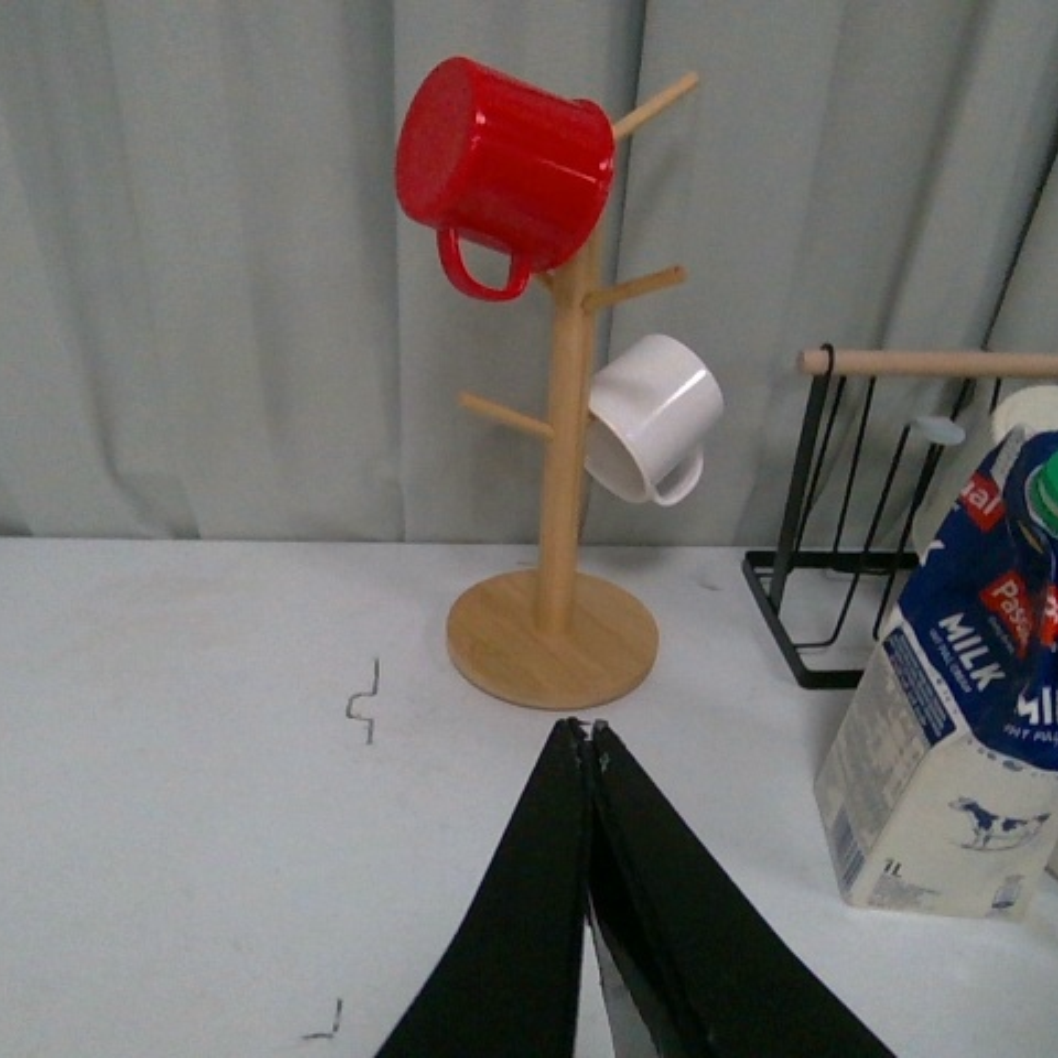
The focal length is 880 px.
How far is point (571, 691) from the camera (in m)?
0.477
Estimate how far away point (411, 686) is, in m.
0.497
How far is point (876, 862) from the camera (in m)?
0.359
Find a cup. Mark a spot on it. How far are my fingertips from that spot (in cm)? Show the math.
Where the fingertips would meet: pixel (562, 727), depth ≈ 10.2 cm
Cup: pixel (501, 159), depth ≈ 34.4 cm
Forward = object depth − fingertip depth = 34.4 − 10.2 = 24.2 cm
Right of the fingertips ≈ -0.2 cm
Down from the fingertips ≈ -17.1 cm
Straight-line distance = √(forward² + right² + down²) = √(24.2² + (-0.2)² + (-17.1)²) = 29.6 cm
